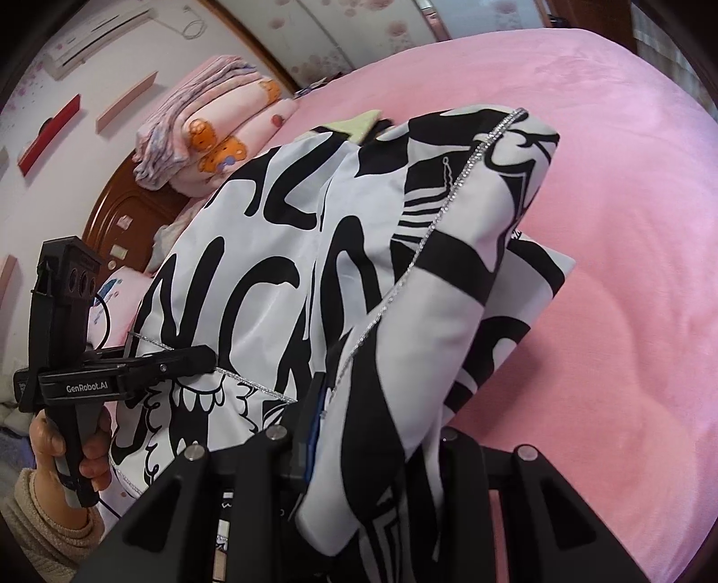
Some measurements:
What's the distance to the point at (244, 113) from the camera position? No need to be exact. about 93 cm
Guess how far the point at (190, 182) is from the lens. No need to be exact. about 108 cm
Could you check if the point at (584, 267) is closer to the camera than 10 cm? no
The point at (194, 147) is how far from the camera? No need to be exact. about 84 cm
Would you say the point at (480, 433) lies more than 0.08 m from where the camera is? yes
